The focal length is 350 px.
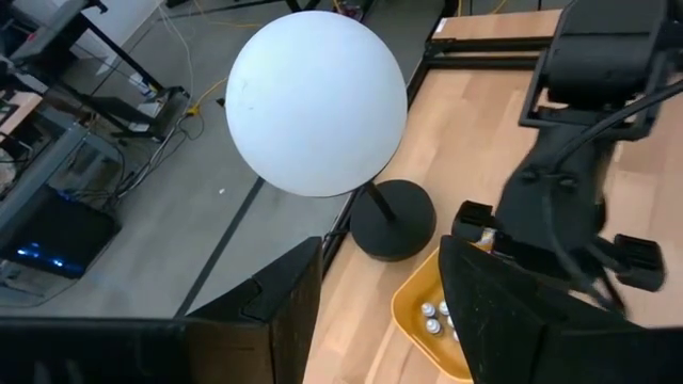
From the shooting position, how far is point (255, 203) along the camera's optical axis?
6.501ft

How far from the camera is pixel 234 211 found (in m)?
2.026

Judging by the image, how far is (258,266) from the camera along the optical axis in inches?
68.69

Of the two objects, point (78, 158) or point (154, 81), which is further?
point (154, 81)

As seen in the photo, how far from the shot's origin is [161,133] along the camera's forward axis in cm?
277.5

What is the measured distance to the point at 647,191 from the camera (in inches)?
19.13

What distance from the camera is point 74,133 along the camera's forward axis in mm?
2327

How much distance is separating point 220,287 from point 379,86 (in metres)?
1.669

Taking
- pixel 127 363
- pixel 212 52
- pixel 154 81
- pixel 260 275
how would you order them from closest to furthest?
pixel 127 363, pixel 260 275, pixel 154 81, pixel 212 52

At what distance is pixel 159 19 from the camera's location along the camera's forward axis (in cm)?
427.0

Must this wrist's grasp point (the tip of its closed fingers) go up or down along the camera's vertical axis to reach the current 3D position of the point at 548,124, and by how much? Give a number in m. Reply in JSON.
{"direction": "up", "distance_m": 0.073}

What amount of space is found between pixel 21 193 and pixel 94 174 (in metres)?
0.538

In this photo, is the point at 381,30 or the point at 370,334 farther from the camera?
the point at 381,30

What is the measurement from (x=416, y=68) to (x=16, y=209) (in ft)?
8.296

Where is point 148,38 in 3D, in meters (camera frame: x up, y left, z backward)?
(1.866, 2.331, -4.071)

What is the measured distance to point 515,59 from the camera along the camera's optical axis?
0.693 m

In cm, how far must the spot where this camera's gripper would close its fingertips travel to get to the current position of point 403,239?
47.5

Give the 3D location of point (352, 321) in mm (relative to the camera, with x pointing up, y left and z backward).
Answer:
(-205, -13, -563)

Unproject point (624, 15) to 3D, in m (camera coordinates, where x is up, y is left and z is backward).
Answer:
(0.128, -0.198, -0.243)

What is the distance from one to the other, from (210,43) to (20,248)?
2.301 meters

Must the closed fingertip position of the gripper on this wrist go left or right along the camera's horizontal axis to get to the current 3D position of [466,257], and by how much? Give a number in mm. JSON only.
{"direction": "right", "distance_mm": 22}

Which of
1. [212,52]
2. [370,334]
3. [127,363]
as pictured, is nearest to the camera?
[127,363]

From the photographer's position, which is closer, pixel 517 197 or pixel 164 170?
pixel 517 197

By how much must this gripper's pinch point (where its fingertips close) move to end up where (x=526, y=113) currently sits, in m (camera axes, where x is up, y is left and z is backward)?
(0.084, -0.134, -0.162)

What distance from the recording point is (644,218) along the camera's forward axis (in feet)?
1.546

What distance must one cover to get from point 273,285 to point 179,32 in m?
4.520

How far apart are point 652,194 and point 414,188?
337mm
